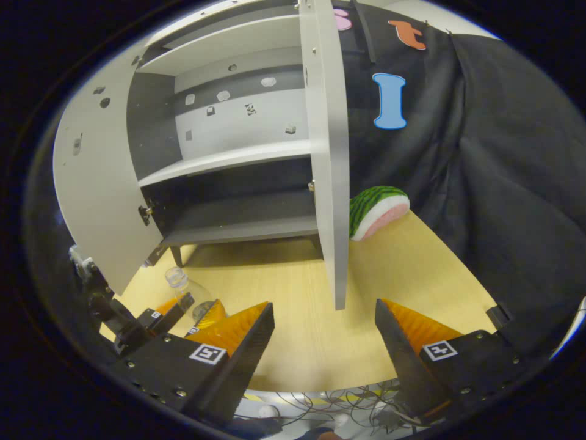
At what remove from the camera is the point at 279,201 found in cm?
63.7

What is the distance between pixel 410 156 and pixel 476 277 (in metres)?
0.82

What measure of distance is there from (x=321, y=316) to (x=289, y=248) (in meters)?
0.28

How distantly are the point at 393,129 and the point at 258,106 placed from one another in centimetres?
52.8

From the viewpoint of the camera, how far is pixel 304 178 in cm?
70.2

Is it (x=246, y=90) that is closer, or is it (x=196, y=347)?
(x=196, y=347)

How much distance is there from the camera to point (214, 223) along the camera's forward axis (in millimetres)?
581

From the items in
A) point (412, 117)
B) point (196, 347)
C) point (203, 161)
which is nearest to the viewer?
point (196, 347)

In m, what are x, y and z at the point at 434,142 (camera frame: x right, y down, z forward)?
(0.610, -0.406, 0.627)

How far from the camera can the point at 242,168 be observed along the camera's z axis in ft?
2.21

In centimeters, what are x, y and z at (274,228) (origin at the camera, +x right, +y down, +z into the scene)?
(-4.9, 2.6, 51.1)

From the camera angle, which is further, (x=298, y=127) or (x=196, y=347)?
(x=298, y=127)

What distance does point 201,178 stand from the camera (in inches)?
26.93

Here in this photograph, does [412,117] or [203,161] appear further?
[412,117]

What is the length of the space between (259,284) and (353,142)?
646 millimetres

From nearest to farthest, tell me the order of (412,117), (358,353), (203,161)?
1. (358,353)
2. (203,161)
3. (412,117)

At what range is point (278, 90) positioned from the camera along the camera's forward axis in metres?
0.52

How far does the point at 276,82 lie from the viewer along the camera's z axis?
50.1 cm

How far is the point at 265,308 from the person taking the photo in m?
0.14

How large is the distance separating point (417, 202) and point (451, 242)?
363mm

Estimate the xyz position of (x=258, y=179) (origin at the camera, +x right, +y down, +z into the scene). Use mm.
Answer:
(-130, -169, 698)

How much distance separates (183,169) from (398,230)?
0.66 m

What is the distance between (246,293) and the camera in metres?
0.46
